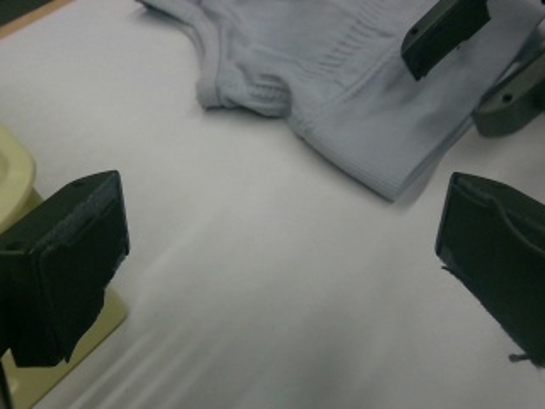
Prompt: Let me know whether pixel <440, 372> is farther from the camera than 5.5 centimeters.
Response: yes

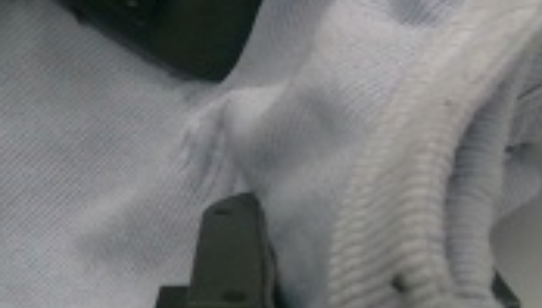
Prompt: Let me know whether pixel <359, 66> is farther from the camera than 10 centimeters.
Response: no

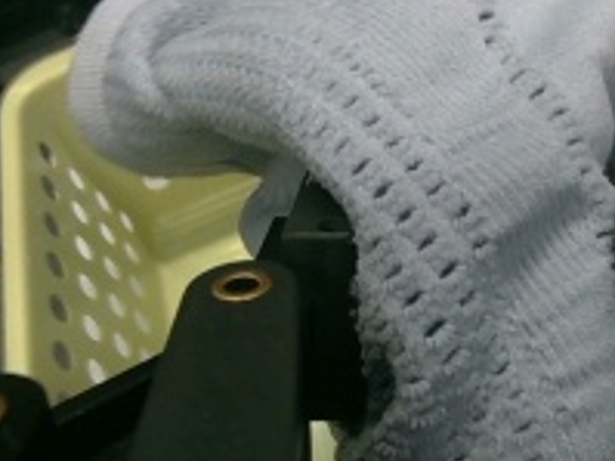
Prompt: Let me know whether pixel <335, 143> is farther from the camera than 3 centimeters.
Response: yes

